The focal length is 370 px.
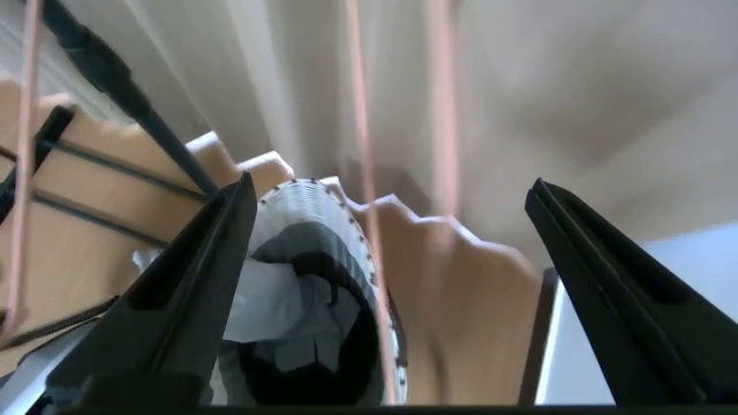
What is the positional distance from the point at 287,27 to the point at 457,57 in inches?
9.28

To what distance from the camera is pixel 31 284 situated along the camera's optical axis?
0.954 meters

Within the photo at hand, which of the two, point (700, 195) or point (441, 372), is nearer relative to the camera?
point (700, 195)

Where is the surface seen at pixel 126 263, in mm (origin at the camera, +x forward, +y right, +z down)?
(978, -632, 145)

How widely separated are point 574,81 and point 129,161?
1.090 metres

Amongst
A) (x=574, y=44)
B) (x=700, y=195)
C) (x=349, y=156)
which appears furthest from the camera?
(x=349, y=156)

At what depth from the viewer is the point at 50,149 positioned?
1036mm

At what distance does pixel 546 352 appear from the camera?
94.3 cm

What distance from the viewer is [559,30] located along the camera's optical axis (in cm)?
43.4

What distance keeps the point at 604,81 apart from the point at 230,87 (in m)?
0.623

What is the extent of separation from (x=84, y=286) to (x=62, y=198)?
253mm

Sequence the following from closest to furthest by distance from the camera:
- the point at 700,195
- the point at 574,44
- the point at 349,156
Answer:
1. the point at 574,44
2. the point at 700,195
3. the point at 349,156

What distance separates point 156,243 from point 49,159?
1.309 ft

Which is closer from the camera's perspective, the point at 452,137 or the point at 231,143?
the point at 452,137

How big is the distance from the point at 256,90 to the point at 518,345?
922 mm

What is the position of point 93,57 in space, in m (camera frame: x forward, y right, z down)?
(0.260, -0.191, -0.106)

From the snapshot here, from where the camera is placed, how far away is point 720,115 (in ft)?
1.677

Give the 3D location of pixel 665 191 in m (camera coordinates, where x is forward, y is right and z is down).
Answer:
(0.662, 0.535, -0.029)

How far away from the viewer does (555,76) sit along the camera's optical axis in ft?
1.670

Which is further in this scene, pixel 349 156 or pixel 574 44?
pixel 349 156

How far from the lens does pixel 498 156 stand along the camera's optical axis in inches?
29.43

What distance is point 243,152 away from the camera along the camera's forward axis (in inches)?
40.17

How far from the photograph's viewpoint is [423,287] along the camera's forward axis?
106.1 centimetres
